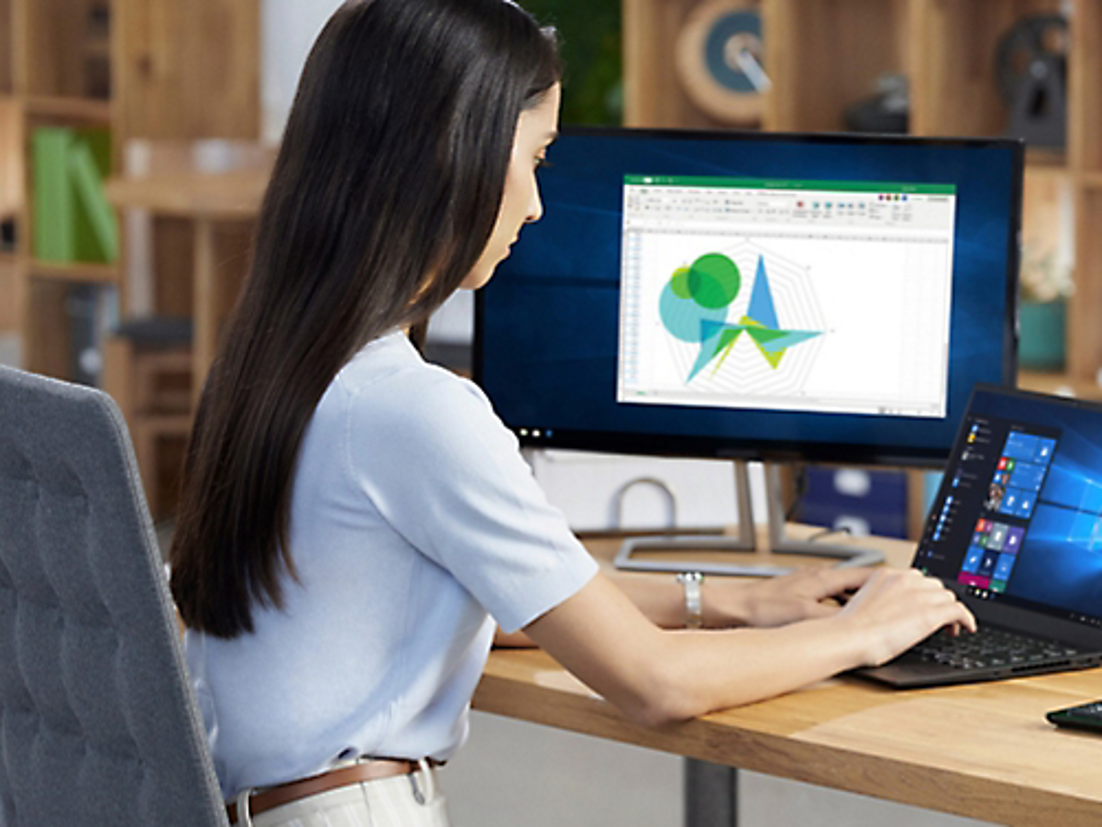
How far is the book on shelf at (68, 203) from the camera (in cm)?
667.6
